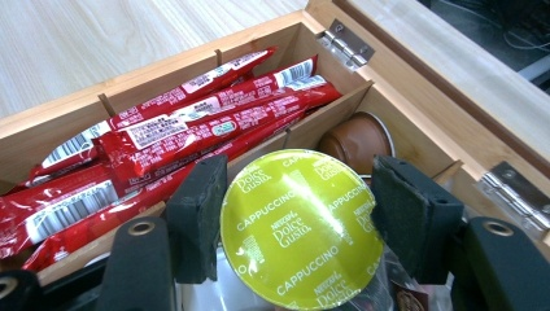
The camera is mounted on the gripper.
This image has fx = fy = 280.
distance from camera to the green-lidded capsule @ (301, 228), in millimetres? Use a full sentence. The distance from the camera to the green-lidded capsule @ (301, 228) is 77 millimeters.
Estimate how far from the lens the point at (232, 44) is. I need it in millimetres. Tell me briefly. The depth at the point at (232, 44) is 177 millimeters.
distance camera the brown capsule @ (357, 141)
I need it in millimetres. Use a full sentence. From where the picture was taken, the brown capsule @ (357, 141) is about 176 millimeters away.
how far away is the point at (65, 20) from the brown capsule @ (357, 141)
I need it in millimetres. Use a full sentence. The real-world distance between the brown capsule @ (357, 141) and the point at (65, 20) is approximately 296 millimeters.
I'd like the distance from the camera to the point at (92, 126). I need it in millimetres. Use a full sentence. Seen from the camera, the point at (92, 126) lies at a depth of 151 millimeters.
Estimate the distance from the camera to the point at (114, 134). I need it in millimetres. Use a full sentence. The point at (114, 134) appears at a camera distance of 128 millimeters.
